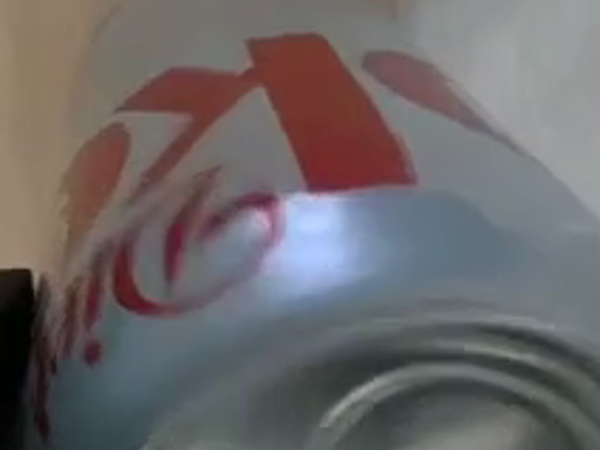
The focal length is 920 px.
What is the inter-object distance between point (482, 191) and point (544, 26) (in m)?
0.15

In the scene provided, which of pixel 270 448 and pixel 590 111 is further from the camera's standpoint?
pixel 590 111

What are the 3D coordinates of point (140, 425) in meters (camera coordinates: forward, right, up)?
(0.075, -0.013, -0.016)

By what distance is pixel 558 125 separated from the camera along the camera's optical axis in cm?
23.0

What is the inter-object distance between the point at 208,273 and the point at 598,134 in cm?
17.6

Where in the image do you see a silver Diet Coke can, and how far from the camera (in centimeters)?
[338,315], 7.2 centimeters

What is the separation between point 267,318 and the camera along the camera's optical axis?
0.07 meters

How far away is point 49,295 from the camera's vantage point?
0.09m

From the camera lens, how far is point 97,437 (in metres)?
0.08

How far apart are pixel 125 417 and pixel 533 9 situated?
0.567 feet

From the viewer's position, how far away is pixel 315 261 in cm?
7.5

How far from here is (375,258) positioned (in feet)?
0.24

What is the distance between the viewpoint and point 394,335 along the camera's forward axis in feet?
0.24

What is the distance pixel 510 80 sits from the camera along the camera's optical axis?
22.5 cm

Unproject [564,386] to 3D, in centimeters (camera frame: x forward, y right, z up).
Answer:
(7.7, 2.1, -1.3)

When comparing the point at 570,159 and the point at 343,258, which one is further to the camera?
the point at 570,159

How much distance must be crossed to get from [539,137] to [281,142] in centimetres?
15.9

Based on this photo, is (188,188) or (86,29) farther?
(86,29)
